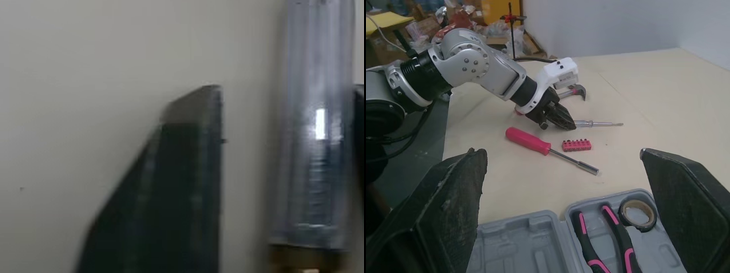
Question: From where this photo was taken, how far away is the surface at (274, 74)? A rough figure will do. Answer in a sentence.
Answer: Relative to the camera, the surface at (274, 74) sits at a depth of 10 centimeters.

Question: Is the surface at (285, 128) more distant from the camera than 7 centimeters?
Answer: Yes.

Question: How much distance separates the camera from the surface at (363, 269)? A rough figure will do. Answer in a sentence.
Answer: The surface at (363, 269) lies at roughly 9 centimeters from the camera.

